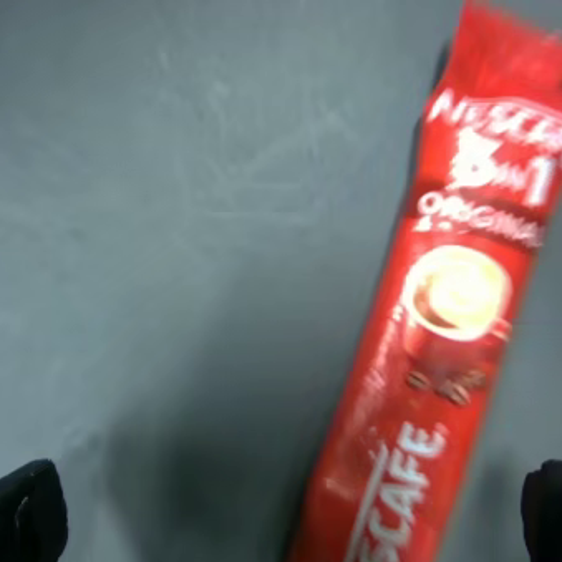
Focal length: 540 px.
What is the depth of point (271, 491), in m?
0.110
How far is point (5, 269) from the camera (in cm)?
10.3
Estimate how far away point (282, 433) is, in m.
0.109
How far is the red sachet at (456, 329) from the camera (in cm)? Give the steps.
Real size ~ 2.5 cm
Opposite edges: (375, 298), (503, 347)
Apparent size = sqrt((503 - 375)**2 + (347 - 298)**2) = 137 px
Depth = focal length * real size / apparent size = 540 * 2.5 / 137 = 9.9 cm
